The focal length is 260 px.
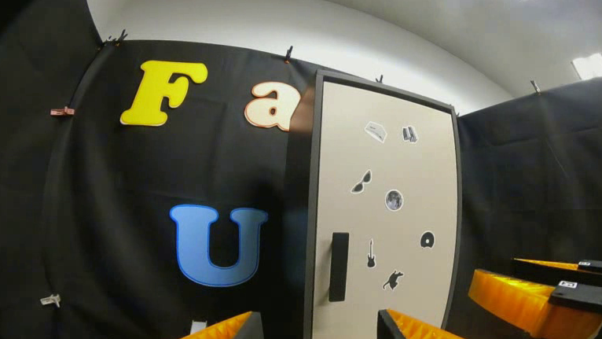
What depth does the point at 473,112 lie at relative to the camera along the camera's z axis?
3.805 feet

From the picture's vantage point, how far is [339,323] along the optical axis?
408 mm

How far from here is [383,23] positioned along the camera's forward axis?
146.8cm

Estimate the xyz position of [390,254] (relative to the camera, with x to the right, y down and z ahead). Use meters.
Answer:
(0.181, 0.192, 0.456)

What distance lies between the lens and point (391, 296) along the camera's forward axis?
0.437 m

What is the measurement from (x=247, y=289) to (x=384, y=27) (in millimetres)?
1909

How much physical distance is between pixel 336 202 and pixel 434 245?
0.840 ft

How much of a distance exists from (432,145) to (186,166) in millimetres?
729

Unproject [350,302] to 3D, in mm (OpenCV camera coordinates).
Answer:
(95, 293, 421)

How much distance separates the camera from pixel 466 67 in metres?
1.684

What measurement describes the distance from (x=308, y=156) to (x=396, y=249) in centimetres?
28.0

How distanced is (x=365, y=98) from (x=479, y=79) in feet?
6.537

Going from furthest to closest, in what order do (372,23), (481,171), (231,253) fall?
(372,23), (481,171), (231,253)

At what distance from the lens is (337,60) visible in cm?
119.1

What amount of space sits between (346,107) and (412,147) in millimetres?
176

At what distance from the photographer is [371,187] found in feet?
1.576

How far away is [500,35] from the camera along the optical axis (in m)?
1.276

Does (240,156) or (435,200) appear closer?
(435,200)

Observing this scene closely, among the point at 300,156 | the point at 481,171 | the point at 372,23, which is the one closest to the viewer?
the point at 300,156

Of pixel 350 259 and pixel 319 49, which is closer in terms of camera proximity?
pixel 350 259

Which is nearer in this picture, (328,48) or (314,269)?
(314,269)

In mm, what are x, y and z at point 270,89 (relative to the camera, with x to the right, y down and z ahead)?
(-122, -362, 950)

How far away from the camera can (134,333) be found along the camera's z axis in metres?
0.565
